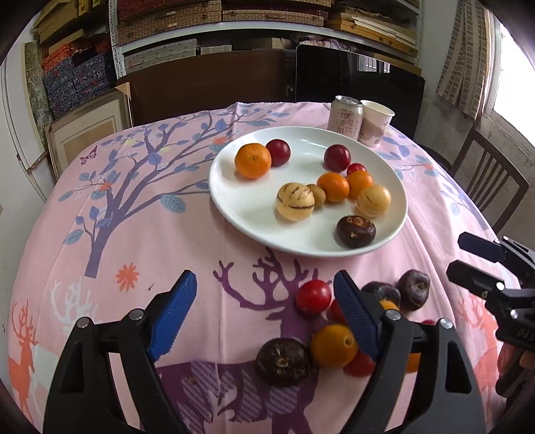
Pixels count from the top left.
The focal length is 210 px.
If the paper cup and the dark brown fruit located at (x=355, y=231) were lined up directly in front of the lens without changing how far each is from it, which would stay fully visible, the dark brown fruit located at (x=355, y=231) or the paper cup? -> the dark brown fruit
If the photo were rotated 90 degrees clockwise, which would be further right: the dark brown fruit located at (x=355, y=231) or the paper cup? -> the paper cup
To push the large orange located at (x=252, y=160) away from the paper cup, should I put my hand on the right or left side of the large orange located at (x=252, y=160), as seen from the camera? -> right
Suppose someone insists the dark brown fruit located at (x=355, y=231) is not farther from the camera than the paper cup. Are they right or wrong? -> right
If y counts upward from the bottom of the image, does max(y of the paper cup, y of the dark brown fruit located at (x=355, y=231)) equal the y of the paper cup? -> yes
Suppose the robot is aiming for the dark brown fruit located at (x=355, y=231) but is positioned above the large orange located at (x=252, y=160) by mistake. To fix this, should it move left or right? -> right
